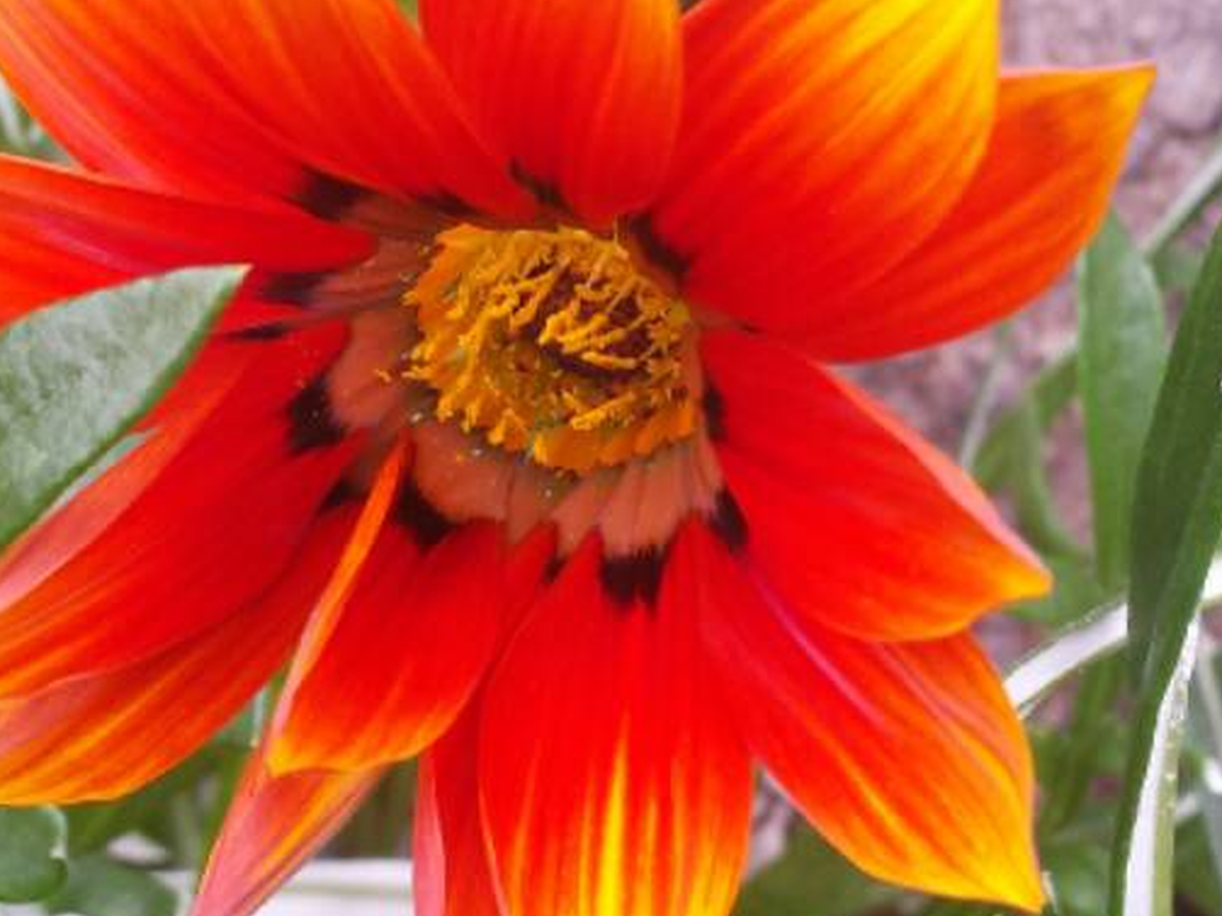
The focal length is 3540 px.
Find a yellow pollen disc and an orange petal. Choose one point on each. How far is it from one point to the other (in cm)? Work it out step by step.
Yellow pollen disc: pixel (552, 346), depth ≈ 22.5 cm
Orange petal: pixel (32, 224), depth ≈ 19.1 cm
Gap in the image plane ≈ 2.9 cm
Depth gap = 22.5 - 19.1 = 3.4 cm
Straight-line distance = sqrt(gap in the image plane^2 + depth gap^2) = sqrt(2.9^2 + 3.4^2) = 4.5 cm
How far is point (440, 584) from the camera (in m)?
0.21
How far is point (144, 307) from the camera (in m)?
0.17
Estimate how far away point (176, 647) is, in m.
0.20
